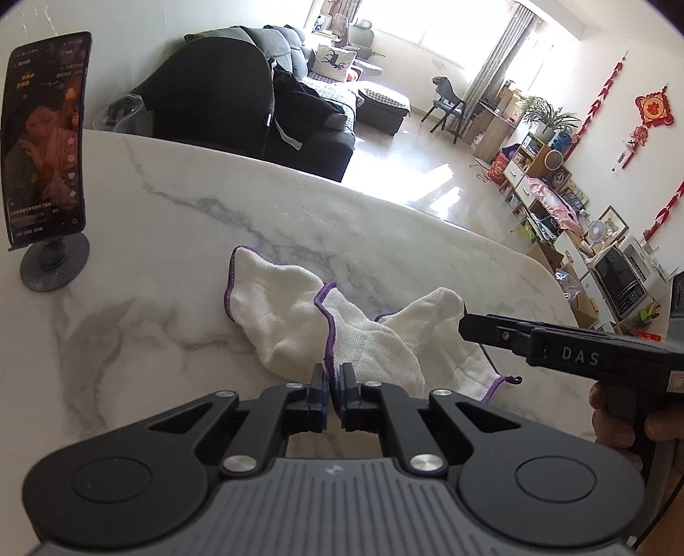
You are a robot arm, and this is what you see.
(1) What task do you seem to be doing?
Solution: Handling or folding a cloth
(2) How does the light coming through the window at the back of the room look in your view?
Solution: Very bright and overexposed
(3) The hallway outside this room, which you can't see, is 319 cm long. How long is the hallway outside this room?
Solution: 319 cm
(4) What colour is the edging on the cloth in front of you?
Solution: The edging on the cloth is purple.
(5) How much distance separates the camera from point column 359, row 173? Tell me briefly.
Solution: Point column 359, row 173 sits about 214.4 cm away.
